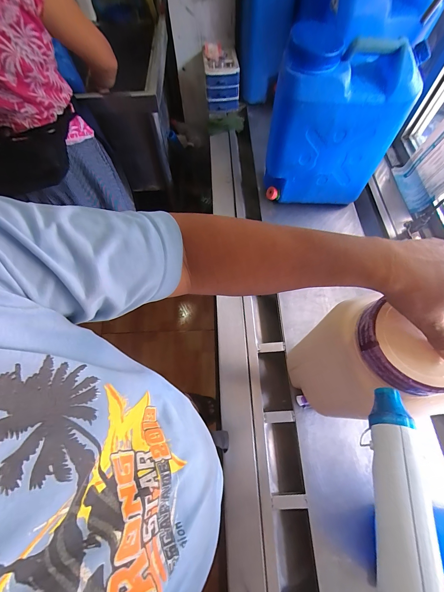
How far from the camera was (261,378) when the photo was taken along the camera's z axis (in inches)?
28.85

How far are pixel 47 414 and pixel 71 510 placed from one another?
2.79 inches

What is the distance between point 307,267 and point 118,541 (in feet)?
0.913

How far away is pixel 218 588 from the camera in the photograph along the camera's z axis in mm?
999

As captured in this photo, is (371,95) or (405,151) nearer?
(371,95)

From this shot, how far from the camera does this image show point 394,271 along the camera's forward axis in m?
0.244

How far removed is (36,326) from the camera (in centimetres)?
18.4

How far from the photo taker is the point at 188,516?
27.2 cm

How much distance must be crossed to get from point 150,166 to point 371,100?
0.821 m

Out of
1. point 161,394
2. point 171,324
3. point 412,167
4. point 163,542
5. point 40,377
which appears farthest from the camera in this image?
point 171,324

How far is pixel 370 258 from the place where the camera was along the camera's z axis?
0.812 feet

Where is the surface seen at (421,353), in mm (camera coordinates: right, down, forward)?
(220, 64, 293)

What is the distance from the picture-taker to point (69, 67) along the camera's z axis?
37.72 inches

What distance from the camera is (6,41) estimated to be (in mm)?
576

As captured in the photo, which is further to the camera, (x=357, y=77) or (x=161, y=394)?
(x=357, y=77)

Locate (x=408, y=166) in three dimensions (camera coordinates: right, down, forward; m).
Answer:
(0.712, -0.493, 1.015)

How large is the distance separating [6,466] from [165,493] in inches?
6.36

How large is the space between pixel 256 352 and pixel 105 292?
57.3cm

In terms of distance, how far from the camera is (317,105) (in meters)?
0.637

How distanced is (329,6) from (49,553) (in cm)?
145.0

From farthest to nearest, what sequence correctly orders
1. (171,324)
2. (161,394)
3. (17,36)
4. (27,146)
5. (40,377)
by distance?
1. (171,324)
2. (27,146)
3. (17,36)
4. (161,394)
5. (40,377)

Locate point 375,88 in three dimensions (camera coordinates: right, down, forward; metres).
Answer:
(0.369, -0.497, 0.637)

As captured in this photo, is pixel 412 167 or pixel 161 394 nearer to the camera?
pixel 161 394
